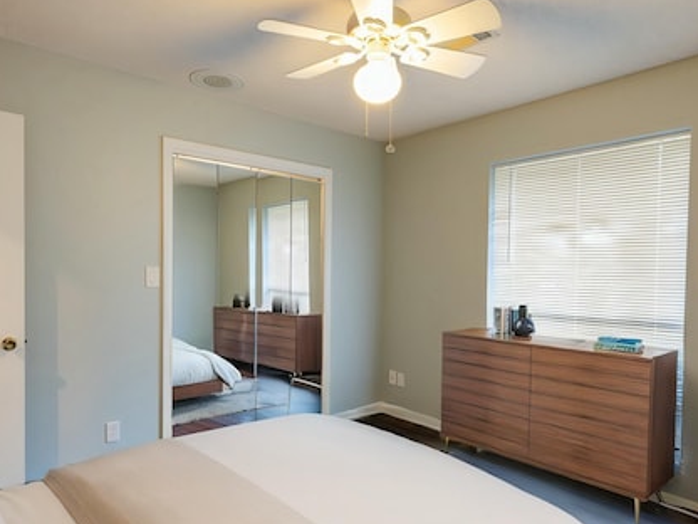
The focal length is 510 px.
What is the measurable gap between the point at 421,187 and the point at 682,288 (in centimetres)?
207

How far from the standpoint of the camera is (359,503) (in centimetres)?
158

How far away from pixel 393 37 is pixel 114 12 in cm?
136

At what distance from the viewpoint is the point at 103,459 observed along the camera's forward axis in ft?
6.28

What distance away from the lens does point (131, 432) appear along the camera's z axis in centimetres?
315

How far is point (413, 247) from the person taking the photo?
4.41 m

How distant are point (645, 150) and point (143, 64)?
3044 mm

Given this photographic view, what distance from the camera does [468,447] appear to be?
371 centimetres

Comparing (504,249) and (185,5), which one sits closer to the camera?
(185,5)

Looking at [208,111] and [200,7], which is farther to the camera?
[208,111]

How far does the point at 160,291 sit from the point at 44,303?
675mm

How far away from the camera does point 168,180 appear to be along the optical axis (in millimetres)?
3324

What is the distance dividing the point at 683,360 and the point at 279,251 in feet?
9.28

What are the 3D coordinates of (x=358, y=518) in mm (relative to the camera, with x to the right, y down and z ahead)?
(27, 769, 1486)

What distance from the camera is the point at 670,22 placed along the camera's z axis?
8.05 feet

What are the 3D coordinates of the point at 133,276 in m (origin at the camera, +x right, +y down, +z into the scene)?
(-1.36, 0.09, 3.17)

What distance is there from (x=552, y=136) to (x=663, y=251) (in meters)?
1.03

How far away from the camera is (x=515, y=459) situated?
10.7 ft

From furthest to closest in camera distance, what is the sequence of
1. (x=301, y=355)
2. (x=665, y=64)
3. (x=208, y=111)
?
(x=301, y=355), (x=208, y=111), (x=665, y=64)

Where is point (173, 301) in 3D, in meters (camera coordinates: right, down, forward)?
(-1.17, 0.27, 3.37)

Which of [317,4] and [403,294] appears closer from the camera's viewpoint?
[317,4]

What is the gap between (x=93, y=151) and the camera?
302cm

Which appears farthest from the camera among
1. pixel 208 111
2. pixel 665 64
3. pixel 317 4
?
pixel 208 111
